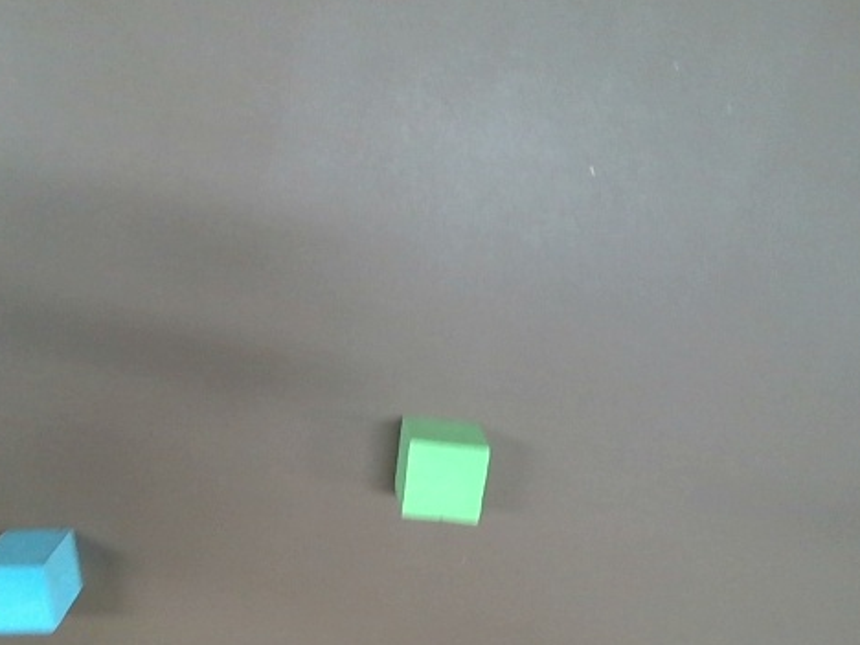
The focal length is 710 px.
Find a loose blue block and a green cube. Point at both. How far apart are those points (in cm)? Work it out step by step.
Loose blue block: at (24, 579), depth ≈ 54.5 cm
Green cube: at (440, 469), depth ≈ 52.0 cm
Gap in the image plane ≈ 32.9 cm
Depth gap = 54.5 − 52.0 = 2.5 cm
Straight-line distance = √(gap in the image plane² + depth gap²) = √(32.9² + 2.5²) = 33.0 cm
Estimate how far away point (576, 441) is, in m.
0.572
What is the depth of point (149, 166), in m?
0.513
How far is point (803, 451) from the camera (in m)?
0.573
